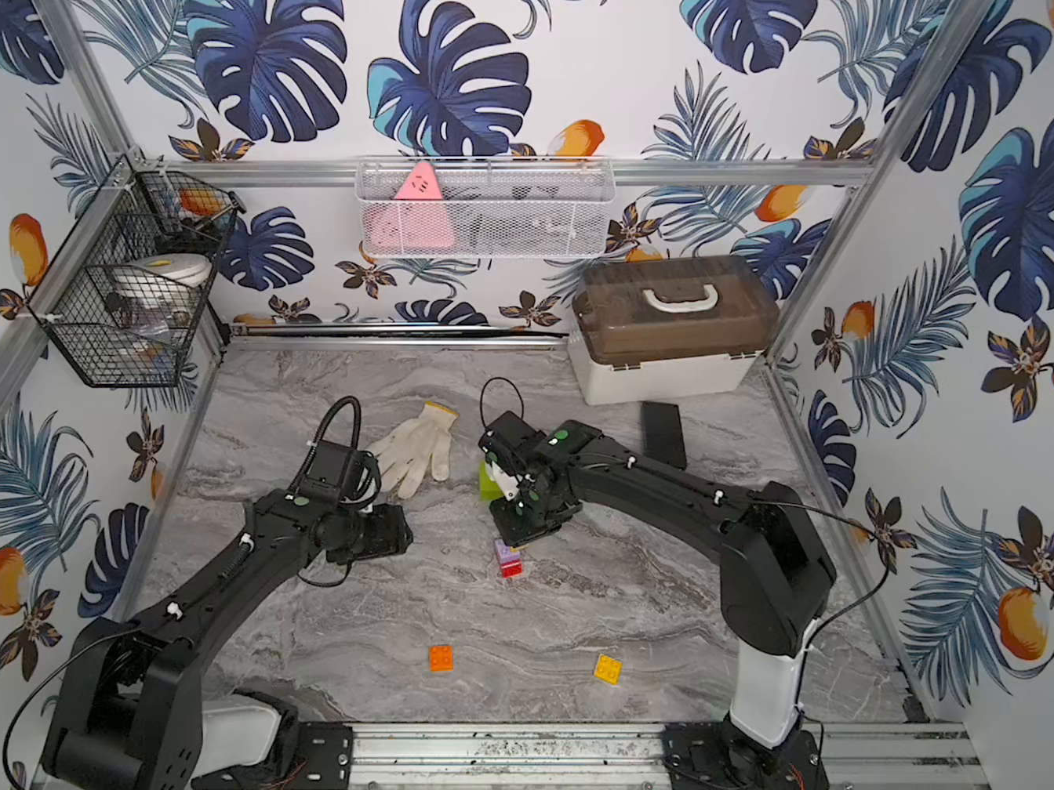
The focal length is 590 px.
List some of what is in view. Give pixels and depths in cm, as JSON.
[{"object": "yellow small lego brick", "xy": [608, 668], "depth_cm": 82.9}, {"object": "black battery box", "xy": [664, 450], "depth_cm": 105.1}, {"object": "brown lid tool box", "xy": [673, 325], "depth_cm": 99.7}, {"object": "aluminium base rail", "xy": [299, 763], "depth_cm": 75.1}, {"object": "pink triangle object", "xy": [417, 220], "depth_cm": 88.5}, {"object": "black wire basket", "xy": [126, 294], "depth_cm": 82.5}]
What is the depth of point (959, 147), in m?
0.80
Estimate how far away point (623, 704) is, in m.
0.81
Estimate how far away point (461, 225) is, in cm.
97.7
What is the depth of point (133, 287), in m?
0.82
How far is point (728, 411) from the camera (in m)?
1.13
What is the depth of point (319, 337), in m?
1.30
